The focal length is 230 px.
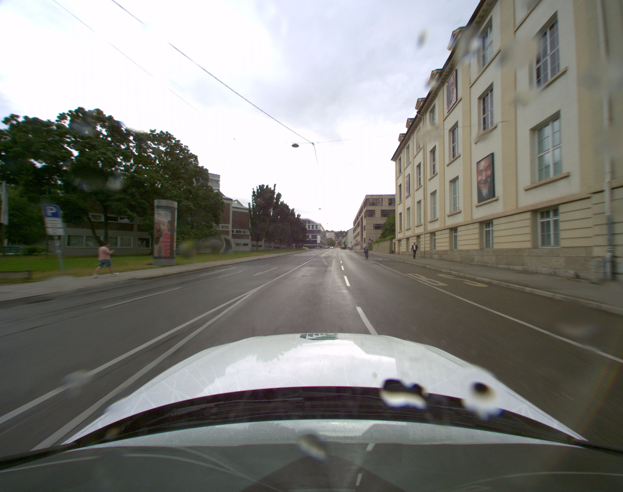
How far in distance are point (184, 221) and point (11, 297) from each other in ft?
87.2

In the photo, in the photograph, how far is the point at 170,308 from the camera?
232 inches

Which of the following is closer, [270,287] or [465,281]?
[270,287]

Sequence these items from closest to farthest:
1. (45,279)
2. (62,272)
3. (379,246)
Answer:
1. (45,279)
2. (62,272)
3. (379,246)

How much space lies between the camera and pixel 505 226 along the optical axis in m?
14.2

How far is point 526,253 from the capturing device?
41.1ft

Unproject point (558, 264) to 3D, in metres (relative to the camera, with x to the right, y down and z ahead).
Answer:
(11.10, 0.92, 10.67)

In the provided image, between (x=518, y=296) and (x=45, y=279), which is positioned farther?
(x=45, y=279)

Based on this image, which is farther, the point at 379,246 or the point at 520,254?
the point at 379,246

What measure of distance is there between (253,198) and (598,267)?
153 ft

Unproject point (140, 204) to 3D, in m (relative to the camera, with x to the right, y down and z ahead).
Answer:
(-19.15, -4.37, 25.41)

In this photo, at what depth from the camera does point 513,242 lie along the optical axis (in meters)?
13.5

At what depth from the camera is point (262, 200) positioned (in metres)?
47.8

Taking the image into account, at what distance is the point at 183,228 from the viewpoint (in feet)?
93.7

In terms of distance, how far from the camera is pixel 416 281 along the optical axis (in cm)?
997

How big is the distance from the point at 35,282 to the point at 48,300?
11.3 ft

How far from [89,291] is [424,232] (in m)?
28.2

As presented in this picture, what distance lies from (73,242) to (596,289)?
1839 inches

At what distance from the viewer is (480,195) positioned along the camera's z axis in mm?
16666

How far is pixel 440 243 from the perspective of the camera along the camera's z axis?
2312 centimetres

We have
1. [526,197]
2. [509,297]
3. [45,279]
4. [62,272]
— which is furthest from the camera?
[526,197]

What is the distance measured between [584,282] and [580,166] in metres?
4.89

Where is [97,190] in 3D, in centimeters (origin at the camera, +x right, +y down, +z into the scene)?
(-2630, -639, 2811)
